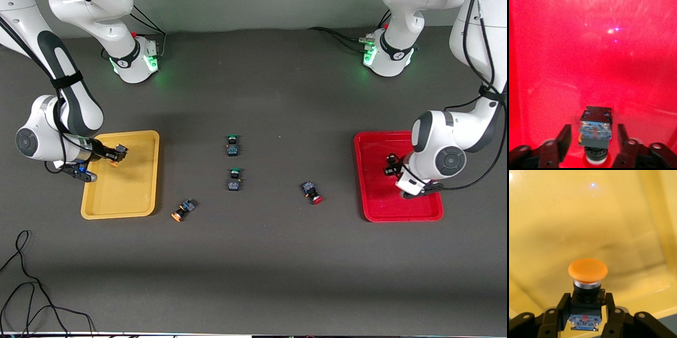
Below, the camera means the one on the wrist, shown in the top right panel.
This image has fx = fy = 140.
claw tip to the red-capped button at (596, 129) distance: 0.032 metres
